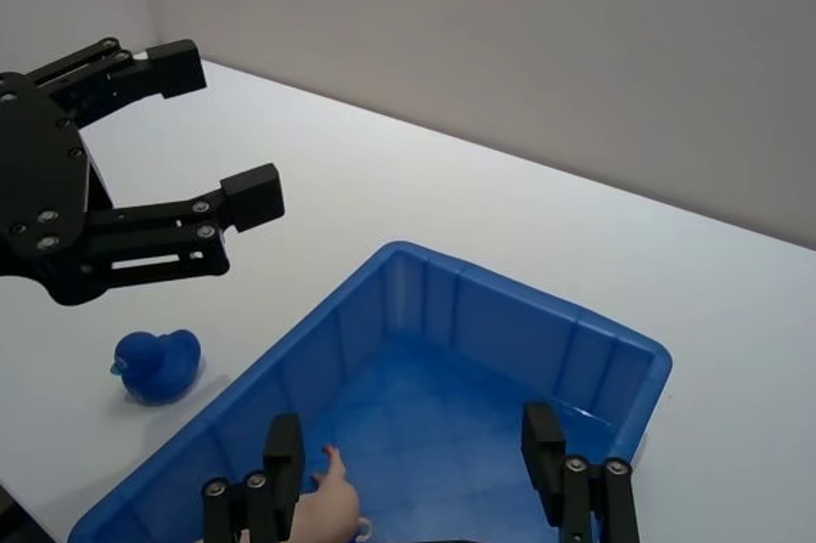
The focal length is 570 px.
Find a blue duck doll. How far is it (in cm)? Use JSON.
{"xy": [159, 364], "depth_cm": 34.5}
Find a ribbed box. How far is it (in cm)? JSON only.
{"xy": [528, 297], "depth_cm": 32.1}
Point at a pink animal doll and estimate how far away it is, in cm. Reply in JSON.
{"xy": [316, 525], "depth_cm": 26.2}
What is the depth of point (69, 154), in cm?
17.6
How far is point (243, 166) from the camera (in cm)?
57.6
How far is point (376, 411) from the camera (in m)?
0.344
